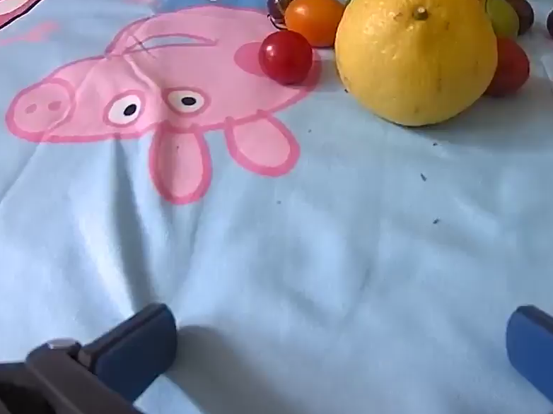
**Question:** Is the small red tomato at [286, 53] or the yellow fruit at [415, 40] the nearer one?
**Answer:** The yellow fruit.

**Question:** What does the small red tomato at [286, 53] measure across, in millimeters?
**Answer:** 26 mm.

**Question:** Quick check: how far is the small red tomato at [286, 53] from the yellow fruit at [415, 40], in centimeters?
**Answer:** 7.6 cm.

